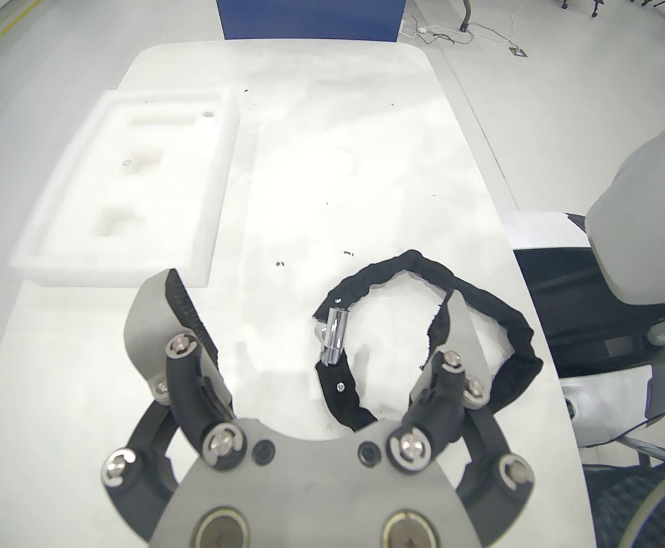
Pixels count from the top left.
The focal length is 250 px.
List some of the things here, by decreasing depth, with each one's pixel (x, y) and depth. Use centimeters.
blue panel: [378, 20]; 50.3 cm
white foam tray: [137, 192]; 28.6 cm

